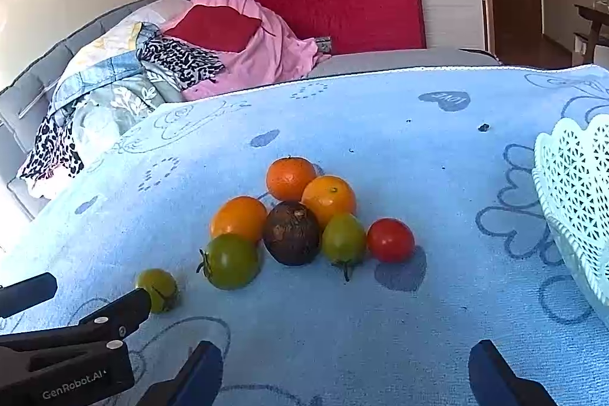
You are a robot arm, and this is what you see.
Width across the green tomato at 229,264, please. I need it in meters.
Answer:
Around 0.034 meters.
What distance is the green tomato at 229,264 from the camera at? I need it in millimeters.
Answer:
Around 206 millimeters.
